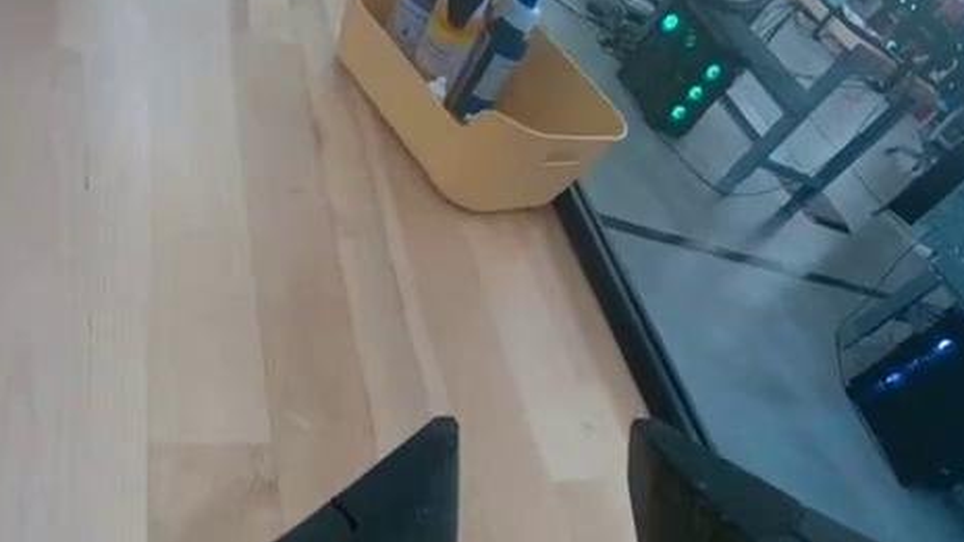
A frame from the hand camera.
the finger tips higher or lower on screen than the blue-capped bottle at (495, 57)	lower
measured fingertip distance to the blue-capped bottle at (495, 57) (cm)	43
